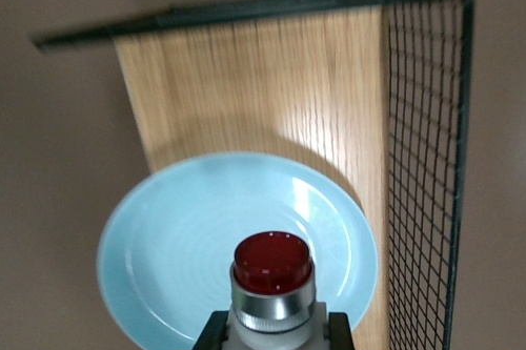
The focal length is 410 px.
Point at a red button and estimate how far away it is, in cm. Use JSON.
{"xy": [274, 264], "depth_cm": 11.9}
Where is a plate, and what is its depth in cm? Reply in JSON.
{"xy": [173, 233], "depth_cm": 27.3}
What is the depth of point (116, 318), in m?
0.276
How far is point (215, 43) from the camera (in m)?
0.226
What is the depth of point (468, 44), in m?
0.151
